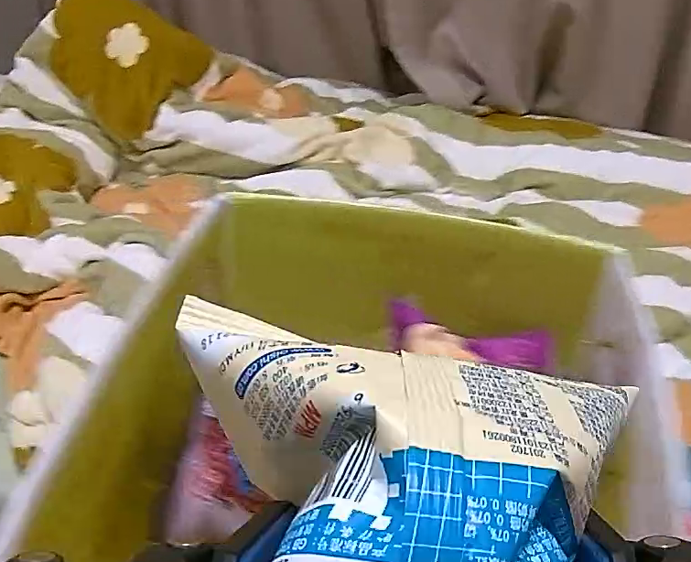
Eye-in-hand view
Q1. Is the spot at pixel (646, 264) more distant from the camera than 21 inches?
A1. Yes.

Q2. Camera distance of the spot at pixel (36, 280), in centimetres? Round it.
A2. 78 centimetres.

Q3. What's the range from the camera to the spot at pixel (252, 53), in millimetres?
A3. 1497 millimetres.

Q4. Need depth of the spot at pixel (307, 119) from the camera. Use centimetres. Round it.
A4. 111 centimetres.

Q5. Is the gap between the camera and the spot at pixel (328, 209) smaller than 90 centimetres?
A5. Yes.

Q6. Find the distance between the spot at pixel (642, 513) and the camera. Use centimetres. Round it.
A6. 26 centimetres.

